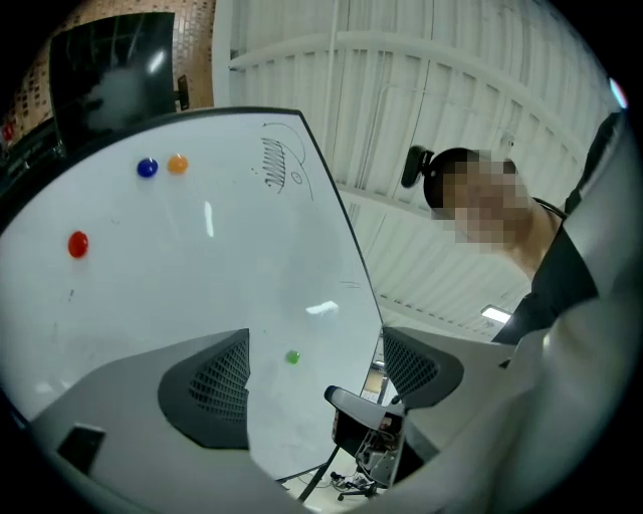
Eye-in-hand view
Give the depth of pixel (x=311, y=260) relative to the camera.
444 mm

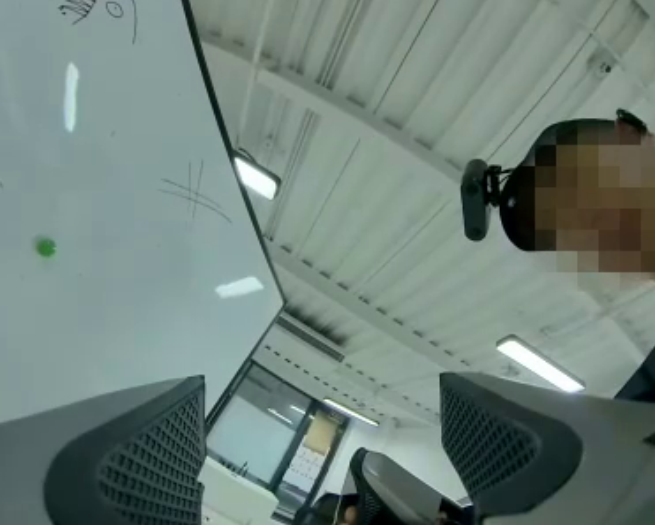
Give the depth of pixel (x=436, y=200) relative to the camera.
1714 mm

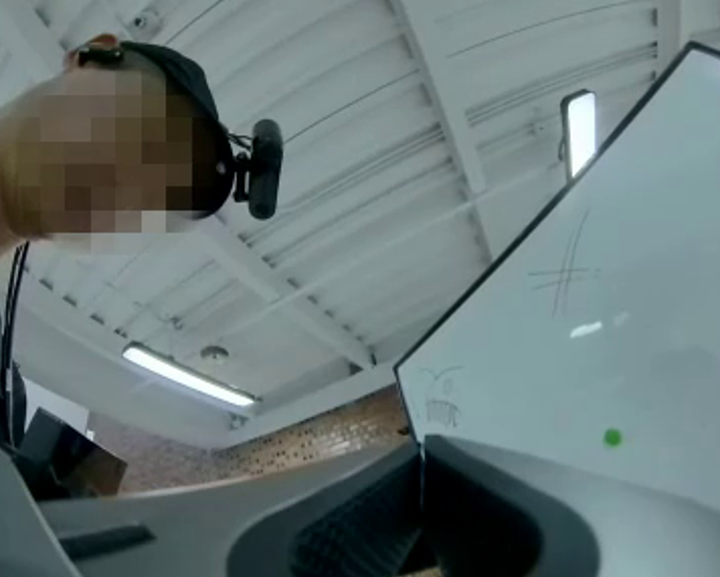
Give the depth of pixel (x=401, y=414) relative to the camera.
2594 mm

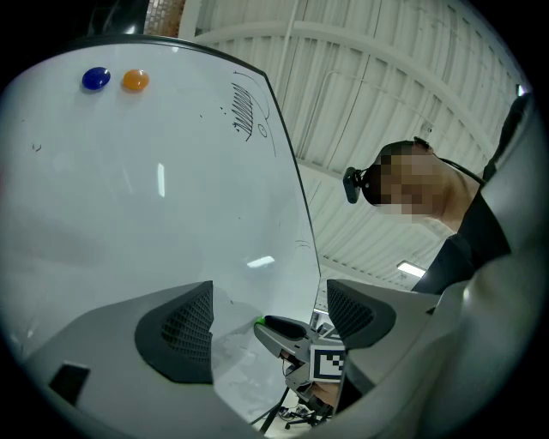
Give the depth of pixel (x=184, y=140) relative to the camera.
123 mm

